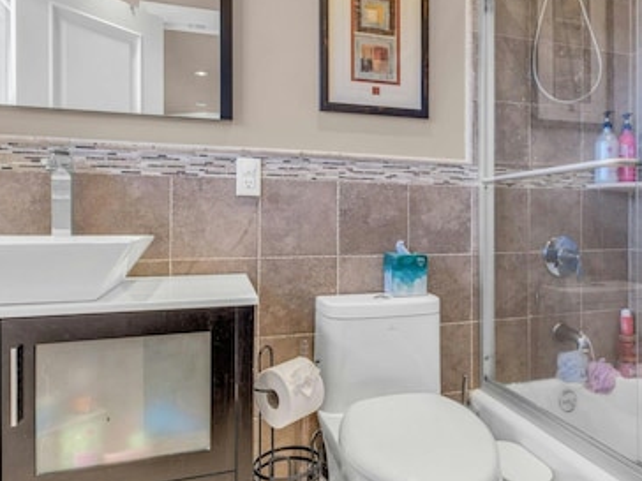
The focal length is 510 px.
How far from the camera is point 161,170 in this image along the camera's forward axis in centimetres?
165

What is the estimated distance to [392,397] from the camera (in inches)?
58.2

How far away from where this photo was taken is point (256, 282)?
1.73 metres

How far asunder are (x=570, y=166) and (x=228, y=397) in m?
1.27

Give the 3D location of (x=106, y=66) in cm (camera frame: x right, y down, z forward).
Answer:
(-61, -51, 160)

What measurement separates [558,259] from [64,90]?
1652 millimetres

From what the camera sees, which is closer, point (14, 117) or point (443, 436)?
point (443, 436)

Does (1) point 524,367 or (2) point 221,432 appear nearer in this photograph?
(2) point 221,432

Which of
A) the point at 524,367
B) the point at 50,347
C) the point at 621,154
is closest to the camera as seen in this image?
the point at 50,347

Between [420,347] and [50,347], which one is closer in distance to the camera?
[50,347]

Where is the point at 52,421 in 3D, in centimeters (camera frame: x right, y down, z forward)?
(-55, 38, 121)

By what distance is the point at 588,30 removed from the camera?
1.68 metres

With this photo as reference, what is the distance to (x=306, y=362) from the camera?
4.87 feet

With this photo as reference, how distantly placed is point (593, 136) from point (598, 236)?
349mm

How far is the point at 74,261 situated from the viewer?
1170mm

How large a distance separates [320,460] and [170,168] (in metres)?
1.02

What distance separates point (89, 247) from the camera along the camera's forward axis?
1156mm

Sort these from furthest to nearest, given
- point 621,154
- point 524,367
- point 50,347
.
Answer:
point 524,367, point 621,154, point 50,347

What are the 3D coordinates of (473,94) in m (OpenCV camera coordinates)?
(0.59, -0.56, 1.86)

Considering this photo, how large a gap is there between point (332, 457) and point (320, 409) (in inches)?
5.6

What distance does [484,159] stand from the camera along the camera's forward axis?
6.09ft

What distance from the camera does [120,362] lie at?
126 centimetres

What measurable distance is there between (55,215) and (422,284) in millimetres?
1093
